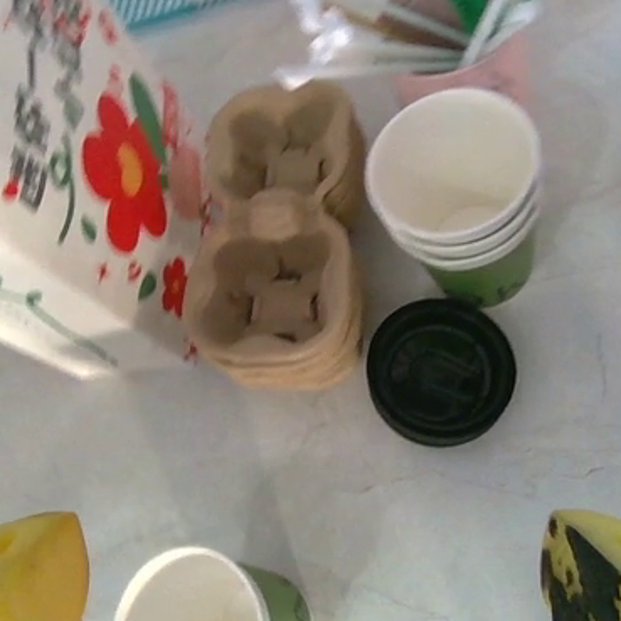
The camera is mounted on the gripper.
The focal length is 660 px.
Before I do anything, I need to know how wide the black lid at <441, 360> is. Report lengths in cm. Round it. Answer in JSON.
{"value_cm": 9}
Depth of the black lid at <441, 360> from the viewer (cm)? Round it. Answer in JSON.
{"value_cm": 42}
